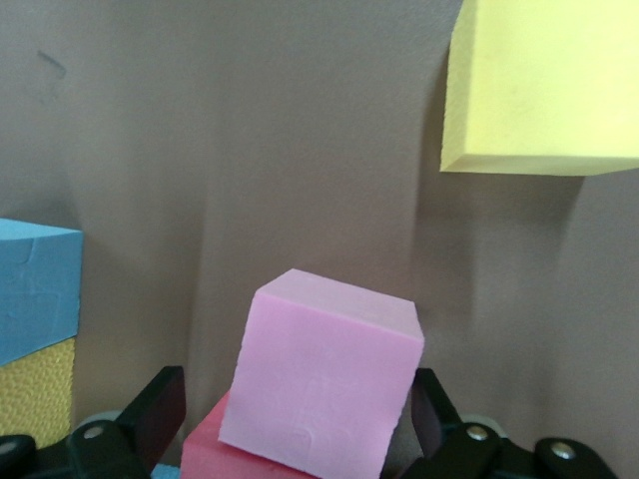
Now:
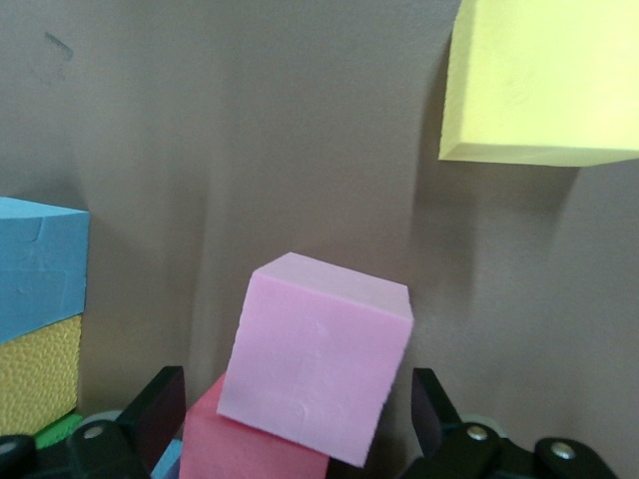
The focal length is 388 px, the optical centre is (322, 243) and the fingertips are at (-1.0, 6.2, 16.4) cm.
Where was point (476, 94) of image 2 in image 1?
[479, 104]
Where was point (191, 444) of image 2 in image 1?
[189, 475]
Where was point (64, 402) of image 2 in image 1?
[56, 430]
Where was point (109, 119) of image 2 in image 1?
[102, 136]
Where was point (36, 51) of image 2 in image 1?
[29, 69]
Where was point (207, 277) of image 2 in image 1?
[204, 297]
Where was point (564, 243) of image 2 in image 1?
[571, 255]
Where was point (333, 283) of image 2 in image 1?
[338, 301]
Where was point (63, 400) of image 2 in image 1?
[55, 428]
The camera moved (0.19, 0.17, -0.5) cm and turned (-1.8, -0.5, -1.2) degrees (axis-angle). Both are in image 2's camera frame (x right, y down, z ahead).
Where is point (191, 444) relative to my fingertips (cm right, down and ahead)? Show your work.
In image 1: (189, 475)
Lens distortion: small
Corrected for the turn = (189, 475) rotated by (1.8, 0.5, 1.2) degrees = (191, 455)
Shift in y = 455 − 444 = 11 px
Pixels from centre = 455 − 243 = 212 px
Depth = (focal length × move down − pixels from centre × move ahead) ÷ shift = (388 × 0.17 − 212 × (-0.5)) ÷ 11 = (65.96 − (-106)) ÷ 11 = 171.96 ÷ 11 = 15.6 cm
Right of the camera = (x − centre x) × depth ÷ focal length = (191 − 322) × 15.6 ÷ 388 = -5.3 cm
Down from the camera = (y − centre y) × depth ÷ focal length = (444 − 243) × 15.6 ÷ 388 = 8.1 cm
Offset = (right, down, depth) − fingertips = (-5.3, 8.1, 15.6) − (-1.0, 6.2, 16.4) = (-4.3, 1.9, -0.8) cm
Between the fingers? maybe
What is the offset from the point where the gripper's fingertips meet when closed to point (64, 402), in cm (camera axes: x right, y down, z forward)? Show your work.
In image 1: (56, 430)
Lens distortion: small
Corrected for the turn = (56, 430) rotated by (1.8, 0.5, 1.2) degrees = (61, 409)
Shift in y = 409 − 402 = 7 px, too small to triangulate
Depth by eye ≈ 22.5 cm
Right of the camera ≈ -15.2 cm
Down from the camera ≈ 9.3 cm
Offset = (right, down, depth) − fingertips = (-15.2, 9.3, 22.5) − (-1.0, 6.2, 16.4) = (-14.2, 3.1, 6.1) cm
Between the fingers? no
